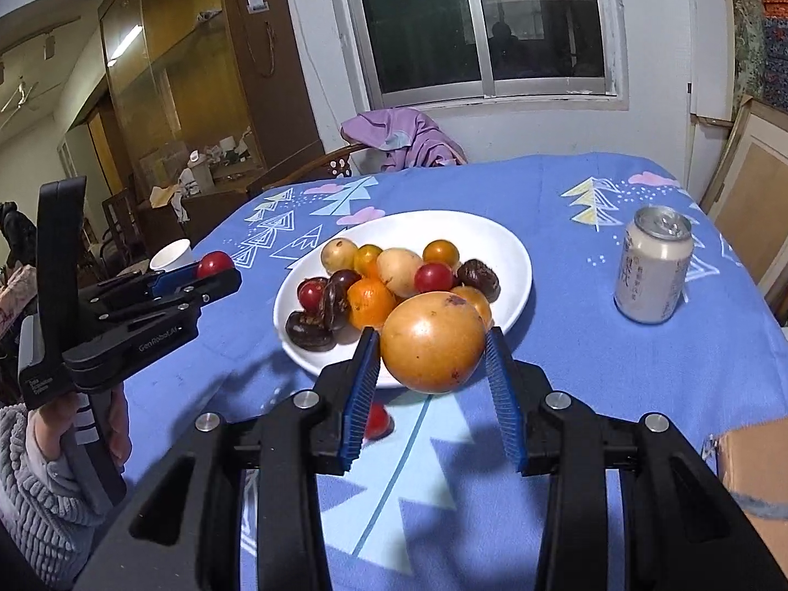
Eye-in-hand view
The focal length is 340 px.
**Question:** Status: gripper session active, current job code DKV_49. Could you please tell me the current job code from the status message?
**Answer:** The current job code is DKV_49.

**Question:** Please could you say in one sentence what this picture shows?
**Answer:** The picture shows two black grippers being used to handle fruit at a table covered with a blue cloth.

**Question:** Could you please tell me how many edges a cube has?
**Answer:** A cube has twelve edges.

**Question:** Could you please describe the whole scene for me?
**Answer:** A table with a blue patterned cloth holds a white plate of assorted round fruits and dark brown items, with a drink can off to the right. A black gripper in front holds a round yellow-orange fruit, while a hand on the left holds another black gripper with a small red fruit. Behind the table are a window, a purple cloth and a wooden cabinet.

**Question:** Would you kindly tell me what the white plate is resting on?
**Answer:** The blue tablecloth

**Question:** The larger round yellow-orange fruit at pixel <432, 349> less wide than 3 inches?
**Answer:** Yep

